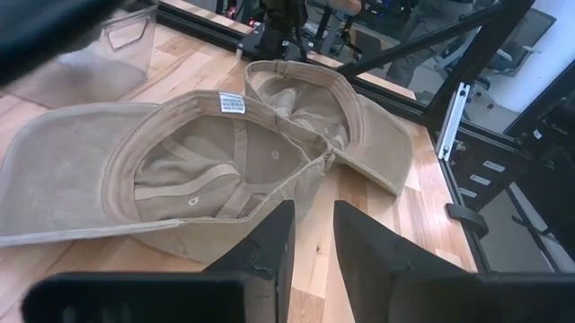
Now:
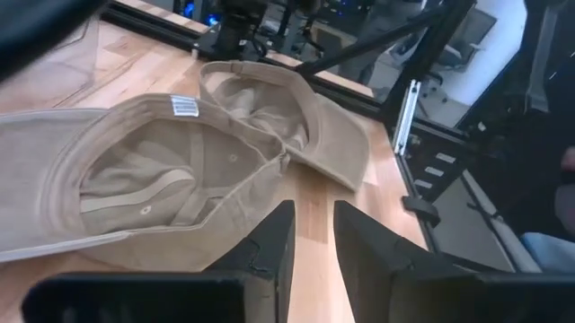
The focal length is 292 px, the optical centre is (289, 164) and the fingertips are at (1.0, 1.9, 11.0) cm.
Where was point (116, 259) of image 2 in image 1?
[165, 246]
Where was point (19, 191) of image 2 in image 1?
[83, 177]
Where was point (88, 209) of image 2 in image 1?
[141, 197]
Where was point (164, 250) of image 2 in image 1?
[211, 241]
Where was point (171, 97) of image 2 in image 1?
[219, 94]
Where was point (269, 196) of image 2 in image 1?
[312, 195]
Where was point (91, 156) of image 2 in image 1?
[144, 148]
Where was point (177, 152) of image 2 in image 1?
[222, 148]
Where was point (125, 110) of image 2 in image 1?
[177, 106]
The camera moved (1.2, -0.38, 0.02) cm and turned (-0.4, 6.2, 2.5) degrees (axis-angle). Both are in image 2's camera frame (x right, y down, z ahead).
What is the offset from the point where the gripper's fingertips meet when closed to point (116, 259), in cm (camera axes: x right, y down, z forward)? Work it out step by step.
Match in image 1: (165, 246)
Lens distortion: small, but the parallax is too slight for a reliable depth
Depth by eye ~ 22.7 cm
Right of the camera ~ -13.6 cm
Down from the camera ~ 7.5 cm
Offset = (right, down, depth) - fingertips = (-13.6, 7.5, 22.7) - (1.0, 1.9, 11.0) = (-14.6, 5.6, 11.7) cm
Between the fingers? no
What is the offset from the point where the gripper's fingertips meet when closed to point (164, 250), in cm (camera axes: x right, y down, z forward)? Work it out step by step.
Match in image 1: (211, 241)
Lens distortion: small
Corrected for the turn = (211, 241) rotated by (0.4, -6.2, -2.5) degrees = (180, 246)
Disparity in x = 180 - 164 = 16 px
Pixels from centre = 180 - 289 = -109 px
Depth = (focal length * move right - pixels from centre * move ahead) / disparity = (292 * 1.2 - (-109) * 0.02) / 16 = (350.4 - (-2.18)) / 16 = 352.58 / 16 = 22.0 cm
Right of the camera = (x - centre x) * depth / focal length = (164 - 289) * 22.0 / 292 = -9.4 cm
Down from the camera = (y - centre y) * depth / focal length = (250 - 164) * 22.0 / 292 = 6.5 cm
Offset = (right, down, depth) - fingertips = (-9.4, 6.5, 22.0) - (1.0, 1.9, 11.0) = (-10.4, 4.6, 11.0) cm
Between the fingers? no
